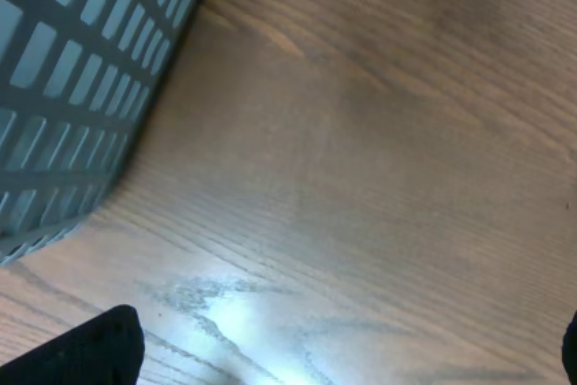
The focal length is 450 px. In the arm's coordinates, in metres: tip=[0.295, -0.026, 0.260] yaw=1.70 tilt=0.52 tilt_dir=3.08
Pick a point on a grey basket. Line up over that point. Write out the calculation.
Grey basket: at (51, 7)
Spot straight below the gripper: (312, 232)
Error right in the picture ≈ -0.111 m
Error up in the picture ≈ 0.104 m
Picture right, in the arm's axes = (cos(yaw), sin(yaw)) = (cos(1.70), sin(1.70)) = (-0.129, 0.992)
Picture up, in the arm's axes = (-sin(yaw), cos(yaw)) = (-0.992, -0.129)
Move = error right * picture right + error up * picture up = -0.111 * (-0.129, 0.992) + 0.104 * (-0.992, -0.129) = (-0.089, -0.124) m
Target = tip + move = (0.295, -0.026) + (-0.089, -0.124) = (0.206, -0.150) m
Distance to move = sqrt((-0.089)^2 + (-0.124)^2) = 0.153 m
Lined up already (within 0.02 m)? 0.153 >= 0.02, so no
